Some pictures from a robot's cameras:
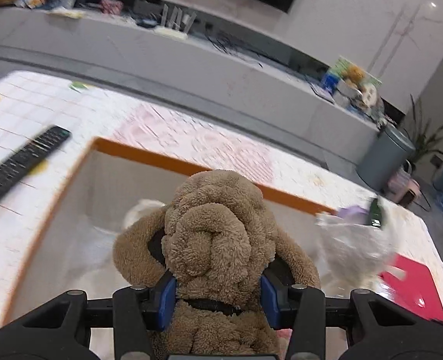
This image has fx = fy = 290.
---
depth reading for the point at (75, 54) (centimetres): 154.1
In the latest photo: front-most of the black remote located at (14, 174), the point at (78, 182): point at (78, 182)
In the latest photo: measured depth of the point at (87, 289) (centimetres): 24.4
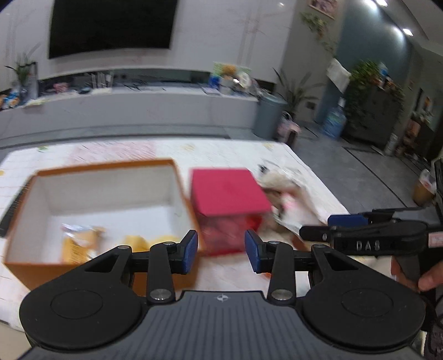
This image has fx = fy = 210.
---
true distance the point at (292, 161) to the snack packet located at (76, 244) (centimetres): 69.6
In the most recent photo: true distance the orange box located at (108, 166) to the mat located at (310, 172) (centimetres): 62.5
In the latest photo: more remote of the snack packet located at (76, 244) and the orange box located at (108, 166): orange box
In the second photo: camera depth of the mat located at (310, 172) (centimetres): 68.1
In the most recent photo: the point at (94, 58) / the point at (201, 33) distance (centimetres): 100.0
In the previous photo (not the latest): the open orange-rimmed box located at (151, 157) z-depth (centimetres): 26.2
